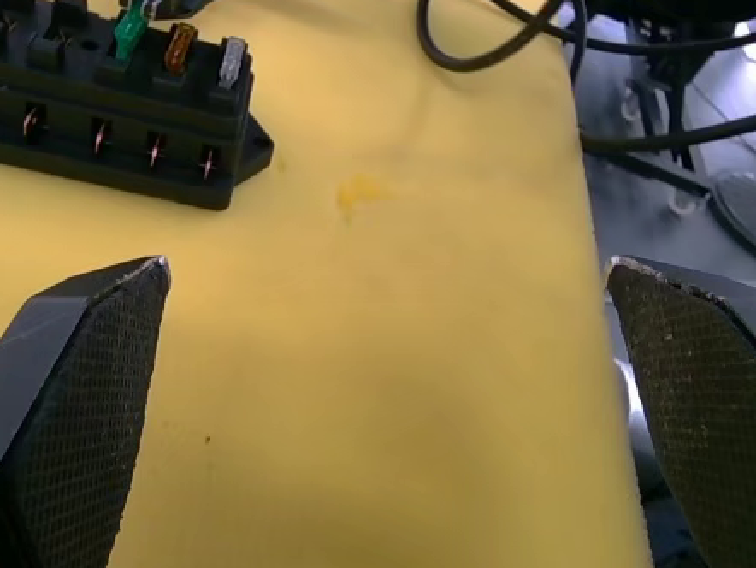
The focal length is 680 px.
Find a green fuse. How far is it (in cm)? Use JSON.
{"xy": [129, 29], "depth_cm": 18.1}
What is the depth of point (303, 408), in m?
0.162
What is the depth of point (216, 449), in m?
0.148
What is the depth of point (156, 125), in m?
0.185
